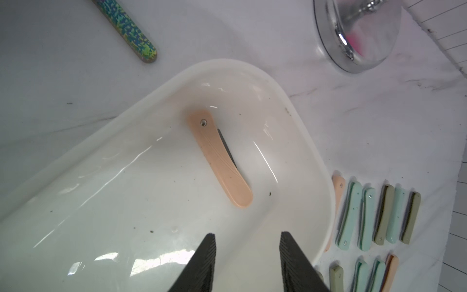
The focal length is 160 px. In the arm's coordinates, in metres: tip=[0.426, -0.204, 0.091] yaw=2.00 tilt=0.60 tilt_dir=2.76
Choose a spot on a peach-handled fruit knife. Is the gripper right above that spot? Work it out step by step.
Peach-handled fruit knife: pixel (219, 159)
Spot straight below the gripper: (208, 197)
Offset right in the image ≈ 0.009 m
Offset up in the image ≈ 0.034 m
Image right, in the arm's axes = (cos(yaw), sin(yaw)) = (cos(2.00), sin(2.00)) = (-0.416, 0.909)
Image up, in the arm's axes = (-sin(yaw), cos(yaw)) = (-0.909, -0.416)
Move = offset right × image right + offset up × image up = 0.009 × (-0.416, 0.909) + 0.034 × (-0.909, -0.416) = (-0.035, -0.006) m
New position = tip + move = (0.426, -0.204) + (-0.035, -0.006) = (0.391, -0.210) m
Distance to move = √((-0.035)² + (-0.006)²) = 0.036 m
Lined up (within 0.02 m)? 0.036 ≥ 0.02, so no
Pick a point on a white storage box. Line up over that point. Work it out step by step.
White storage box: pixel (113, 202)
Spot straight below the gripper: (208, 197)
Offset right in the image ≈ -0.074 m
Offset up in the image ≈ 0.009 m (as if seen from straight overhead; perspective puts the point's pixel below the landing spot)
Image right, in the arm's axes = (cos(yaw), sin(yaw)) = (cos(2.00), sin(2.00)) = (-0.416, 0.909)
Image up, in the arm's axes = (-sin(yaw), cos(yaw)) = (-0.909, -0.416)
Move = offset right × image right + offset up × image up = -0.074 × (-0.416, 0.909) + 0.009 × (-0.909, -0.416) = (0.023, -0.071) m
New position = tip + move = (0.426, -0.204) + (0.023, -0.071) = (0.449, -0.275) m
Distance to move = √(0.023² + (-0.071)²) = 0.075 m
Lined up before moving (within 0.02 m)? 0.075 ≥ 0.02, so no
